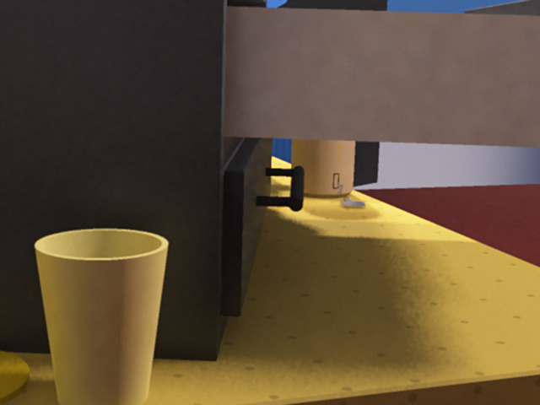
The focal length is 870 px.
viewer distance to the cup near (101, 312): 41.4 centimeters
foreground pick, pixel (57, 345) vs the key near (352, 204): pixel (57, 345)
closer one (pixel (484, 285), pixel (422, 59)): pixel (422, 59)
closer: pixel (348, 231) or pixel (511, 77): pixel (511, 77)
d(the key near (352, 204), the cup near (101, 312)): 59.0 centimeters
